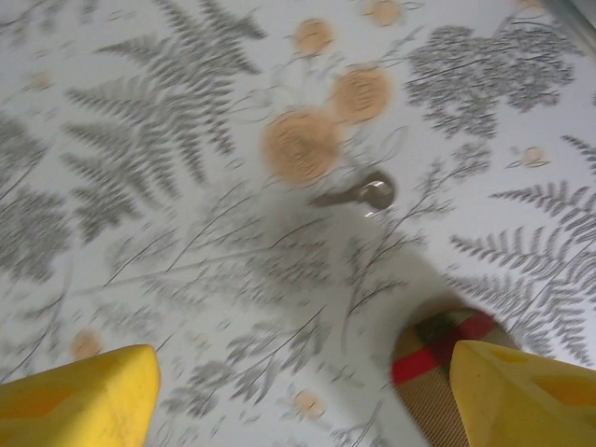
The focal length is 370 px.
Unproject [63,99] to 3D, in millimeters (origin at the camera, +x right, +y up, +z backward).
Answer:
(-137, 73, -212)

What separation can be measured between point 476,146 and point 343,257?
3.43 inches

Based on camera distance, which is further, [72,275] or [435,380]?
[72,275]

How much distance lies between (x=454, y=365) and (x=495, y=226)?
112 millimetres

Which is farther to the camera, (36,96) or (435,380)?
(36,96)

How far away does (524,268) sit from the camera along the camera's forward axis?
180mm

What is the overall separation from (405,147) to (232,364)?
0.496 ft

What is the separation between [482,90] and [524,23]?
3.7 cm

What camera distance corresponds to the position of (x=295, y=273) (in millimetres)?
197

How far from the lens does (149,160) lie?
0.206 meters

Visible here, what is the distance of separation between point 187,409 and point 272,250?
107 mm

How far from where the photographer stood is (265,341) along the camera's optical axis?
0.663 ft

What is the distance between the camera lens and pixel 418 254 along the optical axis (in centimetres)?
18.8

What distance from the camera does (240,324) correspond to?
204 mm

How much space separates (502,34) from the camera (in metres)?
0.176

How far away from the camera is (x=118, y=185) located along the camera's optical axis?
0.210 m

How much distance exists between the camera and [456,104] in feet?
0.594

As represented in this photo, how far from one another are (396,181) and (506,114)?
6.3 cm

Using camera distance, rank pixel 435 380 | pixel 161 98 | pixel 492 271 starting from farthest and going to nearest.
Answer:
pixel 161 98 > pixel 492 271 > pixel 435 380

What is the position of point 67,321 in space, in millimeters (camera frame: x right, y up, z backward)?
(-139, -59, -219)

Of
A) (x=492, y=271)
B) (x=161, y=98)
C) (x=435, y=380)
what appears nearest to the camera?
(x=435, y=380)

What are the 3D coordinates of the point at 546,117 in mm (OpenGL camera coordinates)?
(122, 52, -175)

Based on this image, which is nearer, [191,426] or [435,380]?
[435,380]
